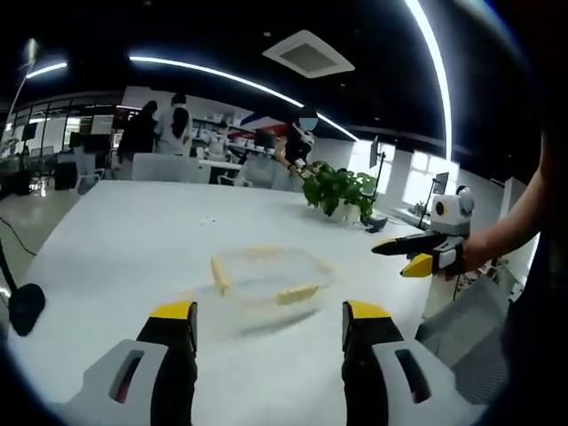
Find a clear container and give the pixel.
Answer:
[266,278]

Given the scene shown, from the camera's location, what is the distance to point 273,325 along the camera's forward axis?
237 mm

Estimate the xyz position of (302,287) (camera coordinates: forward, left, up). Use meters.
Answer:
(0.236, -0.033, -0.096)

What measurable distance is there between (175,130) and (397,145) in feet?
19.155

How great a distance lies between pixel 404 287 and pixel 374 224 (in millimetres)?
635

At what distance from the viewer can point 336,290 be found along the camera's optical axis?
1.170 feet

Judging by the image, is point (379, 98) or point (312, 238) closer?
point (312, 238)

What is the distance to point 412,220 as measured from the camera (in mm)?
2735

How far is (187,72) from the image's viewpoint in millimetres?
3230

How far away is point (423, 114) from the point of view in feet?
8.567

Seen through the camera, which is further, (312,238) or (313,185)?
(313,185)

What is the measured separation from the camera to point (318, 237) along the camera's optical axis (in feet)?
2.103

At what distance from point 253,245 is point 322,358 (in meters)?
0.327

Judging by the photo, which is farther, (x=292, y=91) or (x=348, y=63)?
(x=292, y=91)

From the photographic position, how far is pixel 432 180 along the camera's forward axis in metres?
2.265

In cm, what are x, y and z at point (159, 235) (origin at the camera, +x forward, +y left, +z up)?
(38.6, 28.3, -4.9)

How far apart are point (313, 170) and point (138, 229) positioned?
0.841 metres

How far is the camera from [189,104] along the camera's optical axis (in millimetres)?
4272

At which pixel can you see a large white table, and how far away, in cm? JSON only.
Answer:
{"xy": [133, 221], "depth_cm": 40.7}

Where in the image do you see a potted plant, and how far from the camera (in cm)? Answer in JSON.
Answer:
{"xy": [338, 188], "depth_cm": 80.1}

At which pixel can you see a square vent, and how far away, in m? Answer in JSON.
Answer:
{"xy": [308, 55], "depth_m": 1.911}
